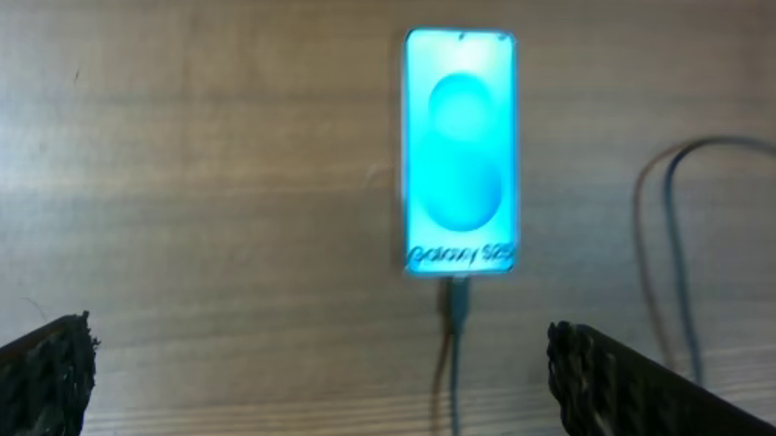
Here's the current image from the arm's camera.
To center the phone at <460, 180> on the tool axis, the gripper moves 7.7 centimeters right and 6.0 centimeters down.
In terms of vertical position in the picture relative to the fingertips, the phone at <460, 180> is further up.
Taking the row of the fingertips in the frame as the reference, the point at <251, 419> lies below it.
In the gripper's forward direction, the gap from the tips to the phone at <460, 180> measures 18.9 centimeters.
